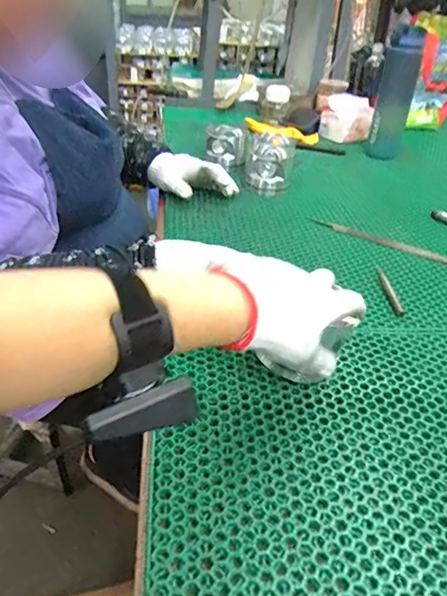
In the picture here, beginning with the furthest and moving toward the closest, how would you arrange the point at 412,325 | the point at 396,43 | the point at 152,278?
the point at 396,43 > the point at 412,325 > the point at 152,278

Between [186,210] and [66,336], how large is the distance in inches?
23.03

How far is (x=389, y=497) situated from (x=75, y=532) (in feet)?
2.938

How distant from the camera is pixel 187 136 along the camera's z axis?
1.312m

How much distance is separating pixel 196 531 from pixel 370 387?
0.229 metres

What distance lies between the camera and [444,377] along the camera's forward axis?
501 millimetres

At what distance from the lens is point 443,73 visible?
1.225 meters

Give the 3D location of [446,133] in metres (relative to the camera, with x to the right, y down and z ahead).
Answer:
(0.623, -0.460, 1.314)

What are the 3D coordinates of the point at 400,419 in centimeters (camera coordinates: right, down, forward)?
(17.0, 11.7, 45.1)

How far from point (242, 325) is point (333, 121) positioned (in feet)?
3.469

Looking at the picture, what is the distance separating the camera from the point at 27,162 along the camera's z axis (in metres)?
0.575

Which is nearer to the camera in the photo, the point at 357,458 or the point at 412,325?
the point at 357,458

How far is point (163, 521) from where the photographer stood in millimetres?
354

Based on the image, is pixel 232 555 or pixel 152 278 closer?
pixel 152 278

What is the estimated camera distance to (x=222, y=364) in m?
0.490

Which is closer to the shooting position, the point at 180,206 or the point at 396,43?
the point at 180,206

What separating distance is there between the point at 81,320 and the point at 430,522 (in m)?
0.310

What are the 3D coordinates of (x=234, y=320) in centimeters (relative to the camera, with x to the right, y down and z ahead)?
(0.8, 1.5, 30.9)

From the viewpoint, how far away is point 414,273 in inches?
26.67

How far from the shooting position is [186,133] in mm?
1323

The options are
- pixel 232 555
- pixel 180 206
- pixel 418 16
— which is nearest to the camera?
pixel 232 555

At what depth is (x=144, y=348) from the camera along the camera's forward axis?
0.902 ft

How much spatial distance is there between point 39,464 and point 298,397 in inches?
31.29
